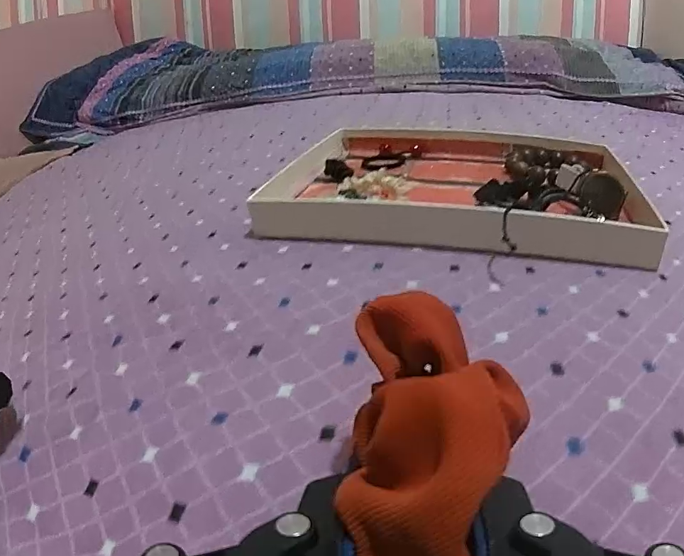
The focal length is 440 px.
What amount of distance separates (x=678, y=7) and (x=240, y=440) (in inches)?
65.97

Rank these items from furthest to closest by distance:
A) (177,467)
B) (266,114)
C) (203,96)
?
(203,96) > (266,114) > (177,467)

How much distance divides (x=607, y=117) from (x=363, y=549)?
0.936 meters

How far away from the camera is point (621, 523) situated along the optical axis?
117 millimetres

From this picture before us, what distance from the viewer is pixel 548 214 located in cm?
27.7

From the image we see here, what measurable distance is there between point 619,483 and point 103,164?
94.7 cm

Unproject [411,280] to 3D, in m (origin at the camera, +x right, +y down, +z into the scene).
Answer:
(0.045, 0.001, 0.286)

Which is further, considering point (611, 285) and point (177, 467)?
point (611, 285)

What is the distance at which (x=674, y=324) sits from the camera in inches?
8.22

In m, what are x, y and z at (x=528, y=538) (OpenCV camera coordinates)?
(0.032, 0.046, 0.062)

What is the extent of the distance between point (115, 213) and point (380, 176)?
337mm

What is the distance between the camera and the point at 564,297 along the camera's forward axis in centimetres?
24.8

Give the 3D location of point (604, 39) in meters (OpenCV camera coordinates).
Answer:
(0.969, -0.985, 1.306)

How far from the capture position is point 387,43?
1042mm

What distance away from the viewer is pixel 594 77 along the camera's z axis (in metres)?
0.935

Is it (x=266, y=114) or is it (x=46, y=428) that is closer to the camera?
(x=46, y=428)

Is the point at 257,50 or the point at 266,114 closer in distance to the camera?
the point at 266,114

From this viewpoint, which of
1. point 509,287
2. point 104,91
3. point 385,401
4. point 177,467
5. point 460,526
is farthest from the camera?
point 104,91

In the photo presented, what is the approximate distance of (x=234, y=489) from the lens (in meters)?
0.157

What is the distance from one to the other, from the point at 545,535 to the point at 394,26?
1.775 meters

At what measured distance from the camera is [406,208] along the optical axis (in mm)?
310

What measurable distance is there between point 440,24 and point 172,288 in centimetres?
158.9

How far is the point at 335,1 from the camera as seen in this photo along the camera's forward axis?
148.5cm
